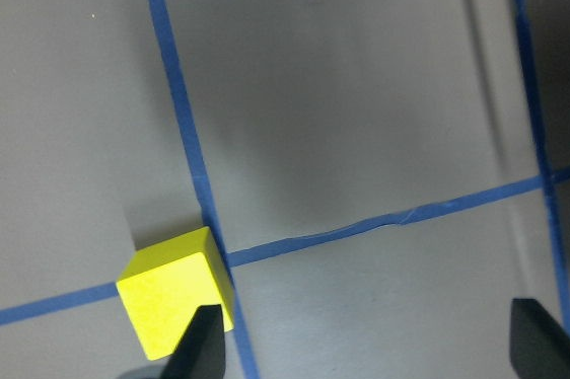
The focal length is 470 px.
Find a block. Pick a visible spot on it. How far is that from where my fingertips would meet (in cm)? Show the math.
Where the fingertips would meet: at (363, 311), depth ≈ 16.0 cm
Block: at (174, 276), depth ≈ 26.6 cm
Ahead = object depth - fingertip depth = 26.6 - 16.0 = 10.6 cm
Right of the fingertips ≈ -9.9 cm
Down from the fingertips ≈ 1.8 cm
Distance = √(ahead² + right² + down²) = √(10.6² + (-9.9)² + 1.8²) = 14.6 cm
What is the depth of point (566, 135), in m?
0.35
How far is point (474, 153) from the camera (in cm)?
33.7
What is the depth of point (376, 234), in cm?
33.1
